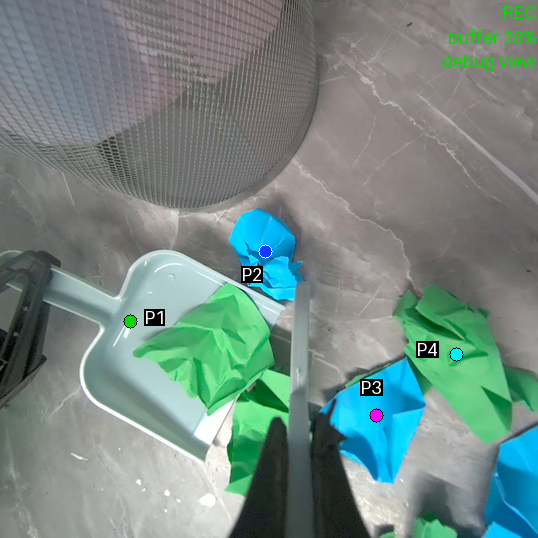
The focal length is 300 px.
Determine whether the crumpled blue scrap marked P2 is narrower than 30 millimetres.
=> No
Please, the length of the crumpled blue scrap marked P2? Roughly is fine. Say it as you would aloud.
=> Sixty-nine millimetres
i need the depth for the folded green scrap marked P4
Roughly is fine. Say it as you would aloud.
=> One hundred eighty-seven millimetres
